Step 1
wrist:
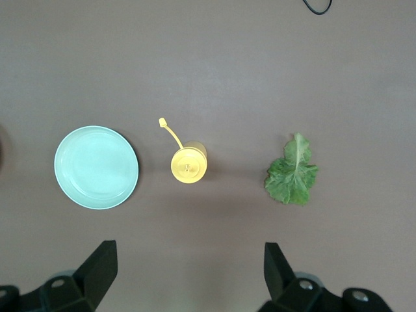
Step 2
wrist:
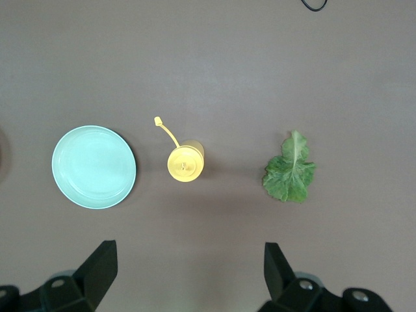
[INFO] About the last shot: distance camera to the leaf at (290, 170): 58.1 centimetres
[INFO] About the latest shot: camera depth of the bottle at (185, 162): 43.4 centimetres
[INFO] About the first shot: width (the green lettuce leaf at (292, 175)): 10.6 centimetres
